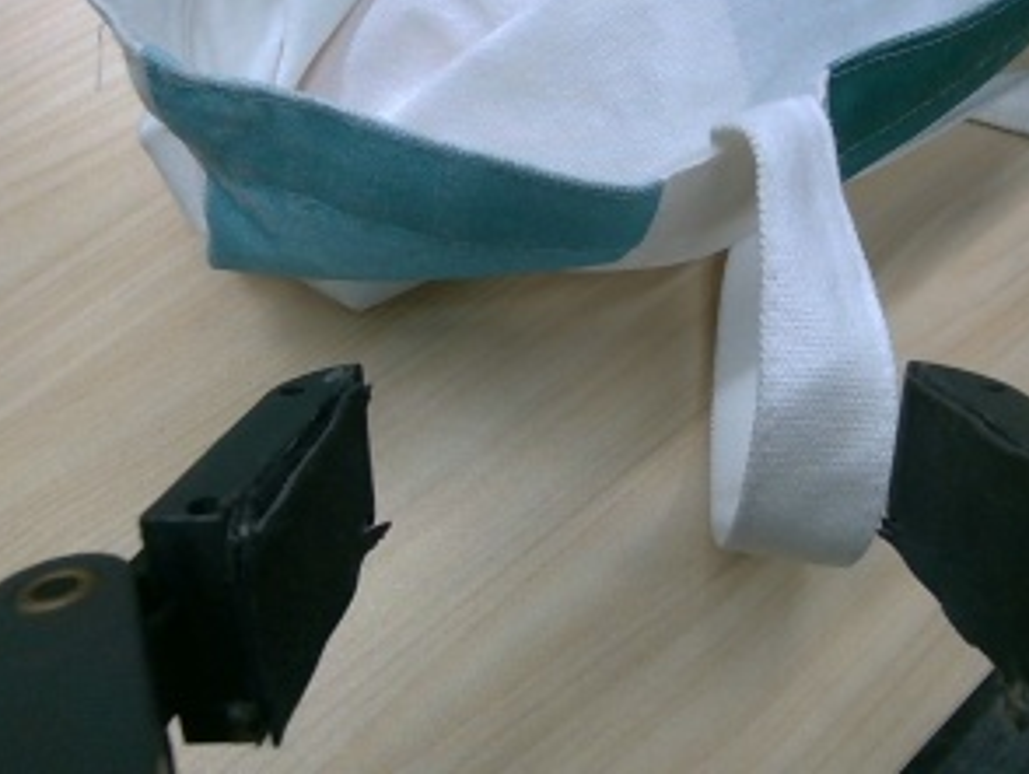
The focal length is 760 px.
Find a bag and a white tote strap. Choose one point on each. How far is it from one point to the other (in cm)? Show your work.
Bag: at (453, 106), depth ≈ 17.1 cm
White tote strap: at (803, 362), depth ≈ 11.9 cm
Offset across the image ≈ 8.5 cm
Depth offset = 17.1 - 11.9 = 5.2 cm
Straight-line distance = sqrt(offset across the image^2 + depth offset^2) = sqrt(8.5^2 + 5.2^2) = 10.0 cm
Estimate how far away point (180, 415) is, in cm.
18.8
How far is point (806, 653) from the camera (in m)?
0.162
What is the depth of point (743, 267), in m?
0.187
